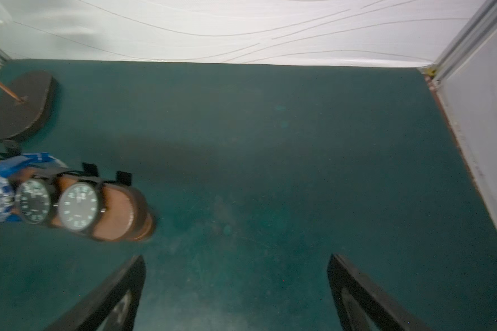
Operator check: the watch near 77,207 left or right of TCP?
Left.
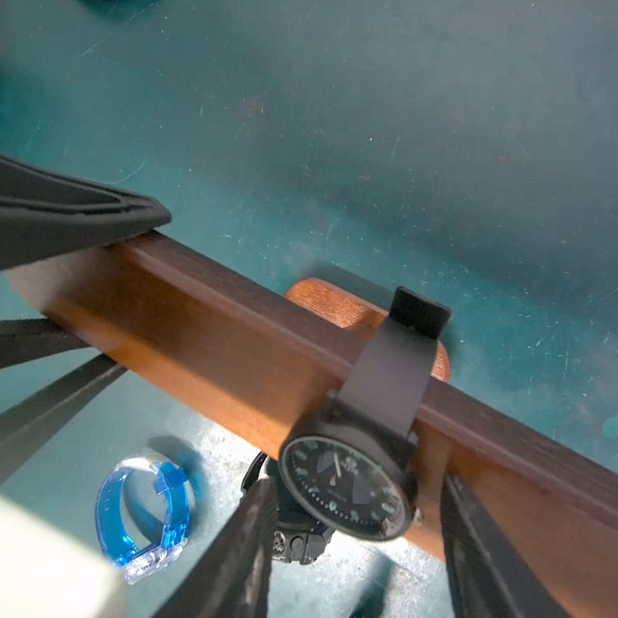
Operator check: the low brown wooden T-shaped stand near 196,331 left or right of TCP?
Left.
